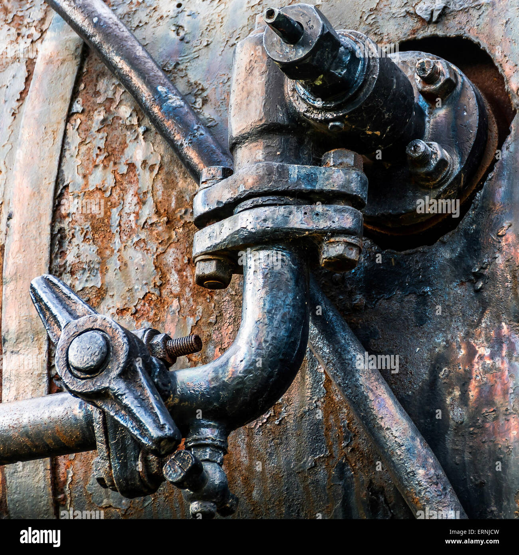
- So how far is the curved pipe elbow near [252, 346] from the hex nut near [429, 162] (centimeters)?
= 22.3
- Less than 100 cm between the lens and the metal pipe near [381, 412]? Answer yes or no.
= yes
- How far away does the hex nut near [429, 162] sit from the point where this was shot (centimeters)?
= 86.9
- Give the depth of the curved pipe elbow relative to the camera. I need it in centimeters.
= 77.8
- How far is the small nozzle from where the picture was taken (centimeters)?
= 75.9
